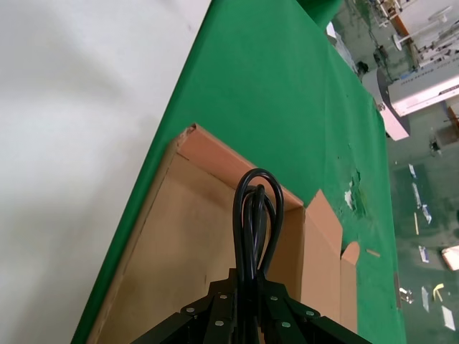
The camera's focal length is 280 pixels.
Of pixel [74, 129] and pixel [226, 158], pixel [226, 158] is higher.
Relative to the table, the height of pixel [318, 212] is four centimetres.
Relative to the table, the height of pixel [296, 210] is four centimetres.
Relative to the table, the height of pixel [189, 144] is two centimetres.
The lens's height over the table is twenty-four centimetres.
